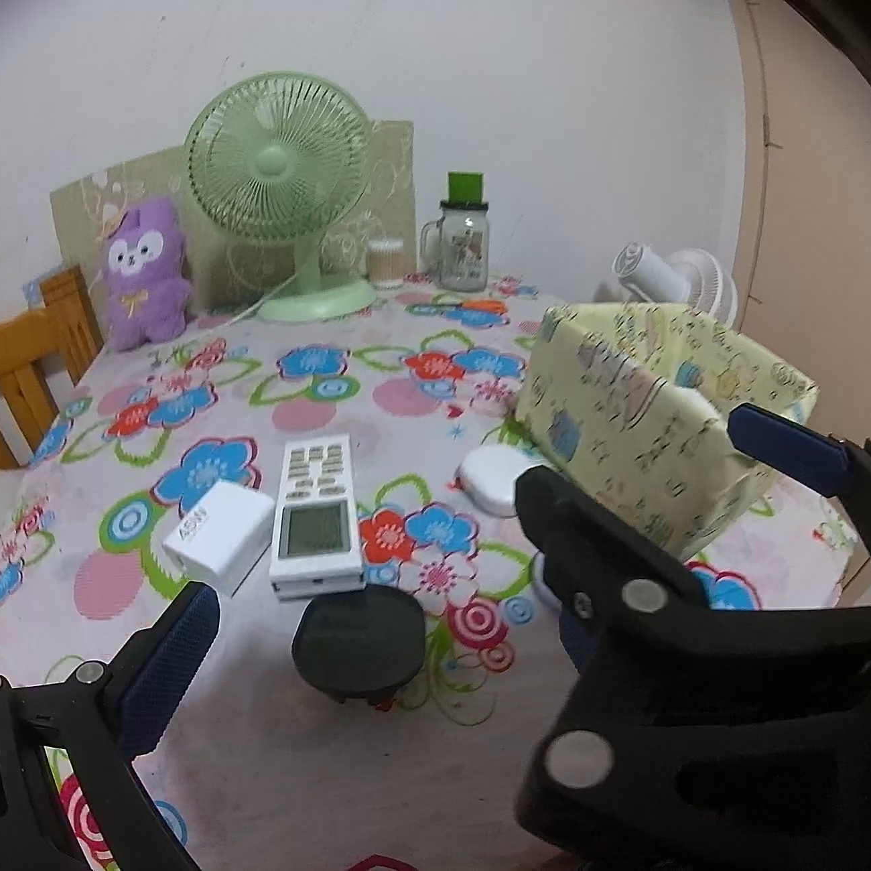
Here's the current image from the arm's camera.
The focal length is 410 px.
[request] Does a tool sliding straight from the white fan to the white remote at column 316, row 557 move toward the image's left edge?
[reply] yes
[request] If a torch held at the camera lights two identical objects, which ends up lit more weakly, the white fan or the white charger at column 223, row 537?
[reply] the white fan
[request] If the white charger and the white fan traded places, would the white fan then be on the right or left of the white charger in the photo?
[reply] left
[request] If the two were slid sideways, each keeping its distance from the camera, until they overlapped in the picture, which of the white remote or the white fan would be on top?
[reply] the white remote
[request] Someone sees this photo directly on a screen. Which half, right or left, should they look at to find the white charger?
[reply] left
